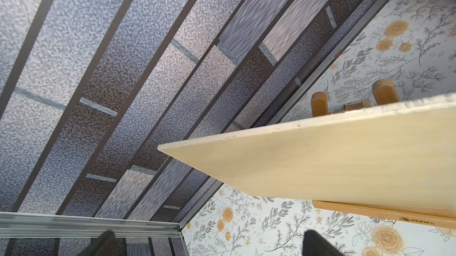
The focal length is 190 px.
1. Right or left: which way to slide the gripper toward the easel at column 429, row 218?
right
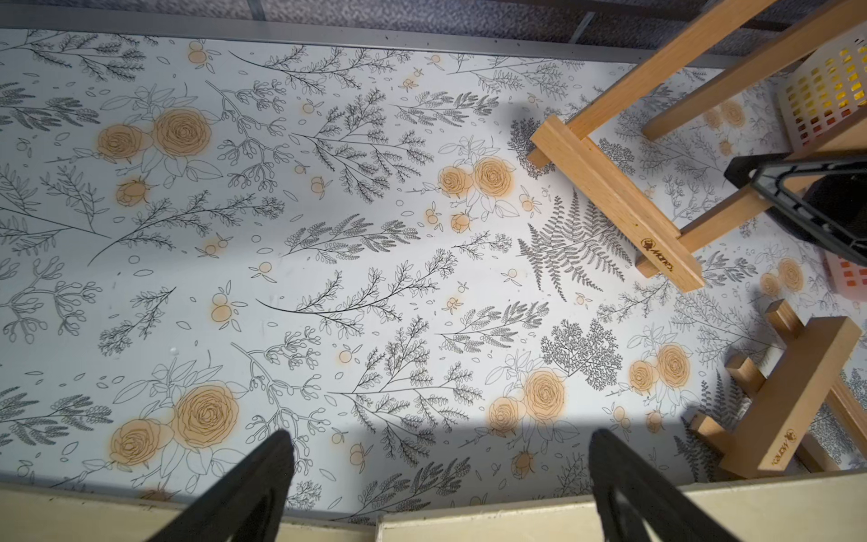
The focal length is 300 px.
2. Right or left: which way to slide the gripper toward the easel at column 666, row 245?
right
